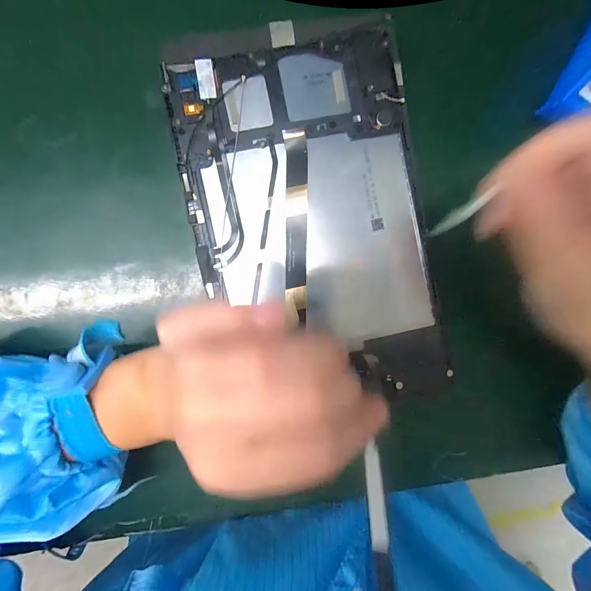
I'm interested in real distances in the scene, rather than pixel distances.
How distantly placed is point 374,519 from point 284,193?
179 millimetres

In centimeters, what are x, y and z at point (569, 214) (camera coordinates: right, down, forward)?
(11.8, -3.5, 13.7)

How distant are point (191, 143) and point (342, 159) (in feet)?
0.320

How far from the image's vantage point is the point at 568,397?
0.226m

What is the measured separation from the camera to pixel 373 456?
139 mm

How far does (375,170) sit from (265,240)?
0.286ft

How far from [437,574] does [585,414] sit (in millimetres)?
144

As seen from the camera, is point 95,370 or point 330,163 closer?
point 95,370

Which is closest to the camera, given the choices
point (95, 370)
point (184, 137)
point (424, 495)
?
point (95, 370)

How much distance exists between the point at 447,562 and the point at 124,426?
218 mm

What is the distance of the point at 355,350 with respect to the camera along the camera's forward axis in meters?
0.212

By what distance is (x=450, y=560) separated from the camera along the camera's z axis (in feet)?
0.676

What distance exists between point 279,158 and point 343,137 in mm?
45

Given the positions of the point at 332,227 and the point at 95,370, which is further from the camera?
the point at 332,227

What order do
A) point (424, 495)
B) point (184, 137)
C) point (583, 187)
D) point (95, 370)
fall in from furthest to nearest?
point (424, 495), point (184, 137), point (95, 370), point (583, 187)

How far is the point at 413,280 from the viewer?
0.217 m

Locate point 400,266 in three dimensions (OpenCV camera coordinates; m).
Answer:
(0.071, -0.020, 0.215)

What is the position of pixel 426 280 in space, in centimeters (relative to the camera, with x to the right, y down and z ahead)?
(9.0, -1.0, 21.9)

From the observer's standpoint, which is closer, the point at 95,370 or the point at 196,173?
the point at 95,370

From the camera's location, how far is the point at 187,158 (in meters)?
0.202

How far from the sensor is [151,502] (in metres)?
0.237

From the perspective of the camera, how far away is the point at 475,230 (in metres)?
0.163

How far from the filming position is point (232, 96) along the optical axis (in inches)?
8.03
